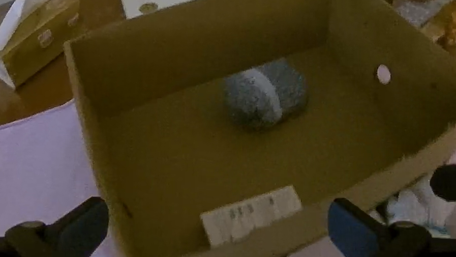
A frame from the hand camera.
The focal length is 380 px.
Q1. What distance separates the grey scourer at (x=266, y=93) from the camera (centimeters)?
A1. approx. 34.0 cm

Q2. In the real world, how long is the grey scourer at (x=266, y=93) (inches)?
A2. approx. 3.1 in

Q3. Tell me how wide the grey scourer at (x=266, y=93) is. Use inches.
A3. approx. 2.2 in

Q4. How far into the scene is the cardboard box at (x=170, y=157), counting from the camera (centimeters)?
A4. approx. 34.4 cm

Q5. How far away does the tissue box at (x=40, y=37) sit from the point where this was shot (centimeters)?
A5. approx. 41.2 cm

